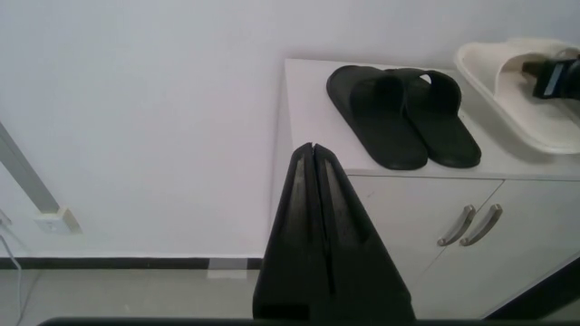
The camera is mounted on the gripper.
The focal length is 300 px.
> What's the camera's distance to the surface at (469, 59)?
44.7 centimeters
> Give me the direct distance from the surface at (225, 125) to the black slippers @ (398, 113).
39.0 centimeters
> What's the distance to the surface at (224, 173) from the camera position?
76.1 centimeters
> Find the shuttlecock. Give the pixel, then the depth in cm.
This photo doesn't show any shuttlecock.
